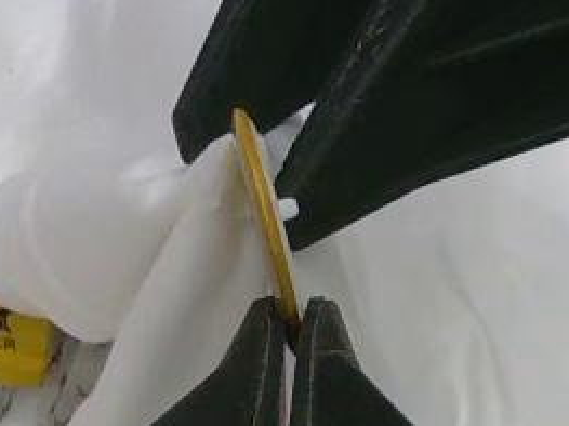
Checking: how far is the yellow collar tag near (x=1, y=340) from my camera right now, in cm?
33.2 centimetres.
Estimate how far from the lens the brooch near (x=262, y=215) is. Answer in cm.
14.5 centimetres.
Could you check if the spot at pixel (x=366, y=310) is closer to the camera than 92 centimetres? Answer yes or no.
Yes.
